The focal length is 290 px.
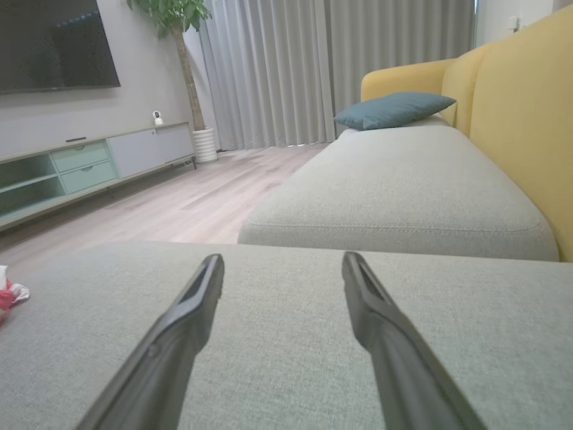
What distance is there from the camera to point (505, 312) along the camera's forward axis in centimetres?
21.8

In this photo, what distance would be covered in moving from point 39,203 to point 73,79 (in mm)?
1071

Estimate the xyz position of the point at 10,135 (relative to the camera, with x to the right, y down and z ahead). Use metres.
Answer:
(-1.882, -0.549, 1.941)

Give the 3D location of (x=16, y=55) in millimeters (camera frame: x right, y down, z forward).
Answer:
(-1793, -1067, 1907)

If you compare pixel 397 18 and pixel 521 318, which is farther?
pixel 397 18

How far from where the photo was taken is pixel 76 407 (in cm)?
18.3

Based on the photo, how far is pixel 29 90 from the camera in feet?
6.54

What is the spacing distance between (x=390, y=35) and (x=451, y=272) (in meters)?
3.54

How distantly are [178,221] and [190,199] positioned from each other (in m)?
0.42

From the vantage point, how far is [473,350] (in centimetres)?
18.6

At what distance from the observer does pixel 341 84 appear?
3471 millimetres

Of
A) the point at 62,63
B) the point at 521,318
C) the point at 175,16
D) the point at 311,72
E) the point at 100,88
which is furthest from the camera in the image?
the point at 311,72

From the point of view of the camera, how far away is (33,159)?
6.029ft

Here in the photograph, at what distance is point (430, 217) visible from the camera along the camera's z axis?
19.24 inches

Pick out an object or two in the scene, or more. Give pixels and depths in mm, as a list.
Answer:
- low TV stand [45,173]: 1887 mm
- yellow backrest [570,131]: 466 mm
- teal pillow [391,109]: 1504 mm

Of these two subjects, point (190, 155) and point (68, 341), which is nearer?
point (68, 341)

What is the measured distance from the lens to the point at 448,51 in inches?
118.69

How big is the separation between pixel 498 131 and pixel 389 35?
9.292ft
